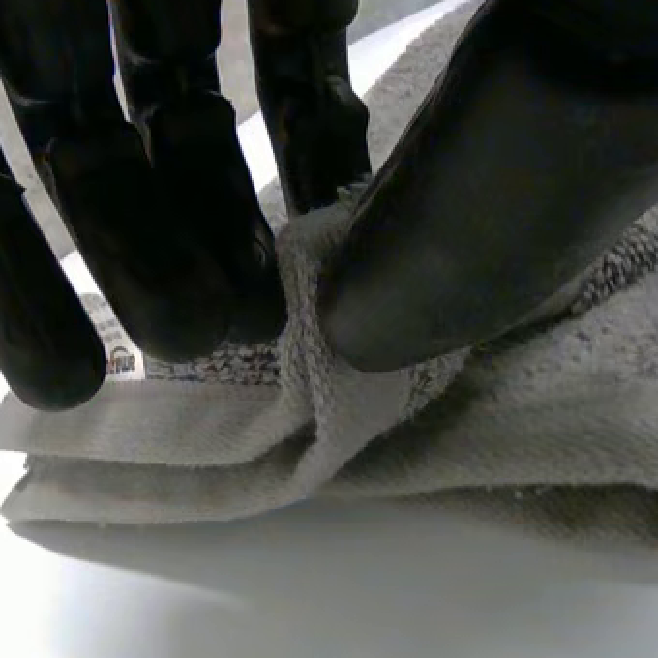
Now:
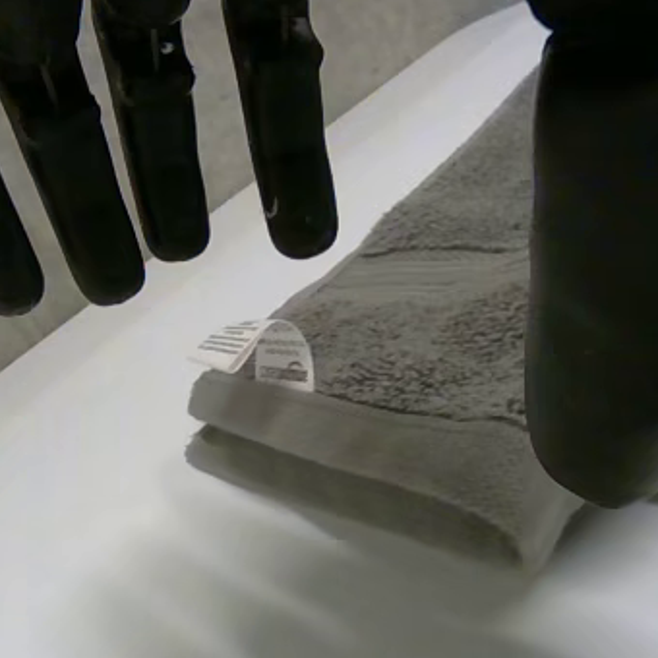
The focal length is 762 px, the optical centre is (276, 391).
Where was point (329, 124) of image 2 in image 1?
hidden
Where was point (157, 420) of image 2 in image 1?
out of view
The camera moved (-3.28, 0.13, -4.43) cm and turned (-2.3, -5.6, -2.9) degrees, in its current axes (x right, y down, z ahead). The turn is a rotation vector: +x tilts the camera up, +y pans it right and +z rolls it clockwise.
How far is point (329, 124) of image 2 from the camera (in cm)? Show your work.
In image 1: hidden, so can't triangulate
Depth ≈ 83.9 cm
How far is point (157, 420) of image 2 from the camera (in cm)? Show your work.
In image 1: out of view, so can't triangulate
Depth ≈ 39.4 cm
